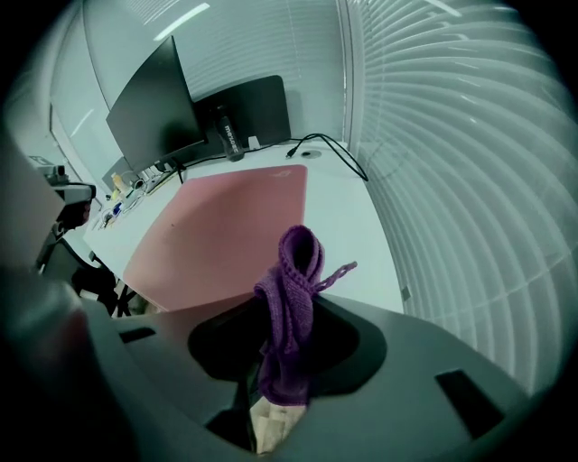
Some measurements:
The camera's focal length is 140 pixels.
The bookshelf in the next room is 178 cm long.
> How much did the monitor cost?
I can't tell the monitor's price from a photo.
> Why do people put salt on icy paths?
Salt lowers the freezing point of water, which helps the ice melt.
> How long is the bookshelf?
178 cm
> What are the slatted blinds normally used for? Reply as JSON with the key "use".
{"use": "controlling light and privacy"}
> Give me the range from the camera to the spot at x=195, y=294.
17.6 cm
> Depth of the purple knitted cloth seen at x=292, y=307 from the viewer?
7.8 cm
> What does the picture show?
A gripper holds a purple cloth in front of a white desk with a large pink mat, a monitor and a black cable, beside some window blinds.
